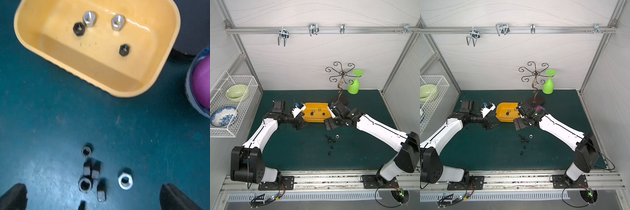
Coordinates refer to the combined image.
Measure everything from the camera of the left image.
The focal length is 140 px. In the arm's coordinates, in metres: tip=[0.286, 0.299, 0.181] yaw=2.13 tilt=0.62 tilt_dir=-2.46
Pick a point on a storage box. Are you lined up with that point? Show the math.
Storage box: pixel (92, 63)
Going straight down, the gripper lands at: (98, 156)
Error right in the image ~ -0.013 m
Error up in the image ~ 0.168 m
Image right, in the arm's axes = (cos(yaw), sin(yaw)) = (cos(2.13), sin(2.13)) = (-0.531, 0.848)
Image up, in the arm's axes = (-sin(yaw), cos(yaw)) = (-0.848, -0.531)
Move = error right * image right + error up * image up = -0.013 * (-0.531, 0.848) + 0.168 * (-0.848, -0.531) = (-0.136, -0.100) m
Target = tip + move = (0.286, 0.299) + (-0.136, -0.100) = (0.150, 0.199) m
Distance to move = sqrt((-0.136)**2 + (-0.100)**2) = 0.169 m
Lined up (within 0.02 m)? 0.169 >= 0.02, so no
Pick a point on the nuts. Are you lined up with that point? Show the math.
Nuts: pixel (89, 19)
Going straight down, the gripper lands at: (98, 156)
Error right in the image ~ -0.019 m
Error up in the image ~ 0.256 m
Image right, in the arm's axes = (cos(yaw), sin(yaw)) = (cos(2.13), sin(2.13)) = (-0.531, 0.848)
Image up, in the arm's axes = (-sin(yaw), cos(yaw)) = (-0.848, -0.531)
Move = error right * image right + error up * image up = -0.019 * (-0.531, 0.848) + 0.256 * (-0.848, -0.531) = (-0.207, -0.152) m
Target = tip + move = (0.286, 0.299) + (-0.207, -0.152) = (0.079, 0.147) m
Distance to move = sqrt((-0.207)**2 + (-0.152)**2) = 0.257 m
Lined up (within 0.02 m)? 0.257 >= 0.02, so no
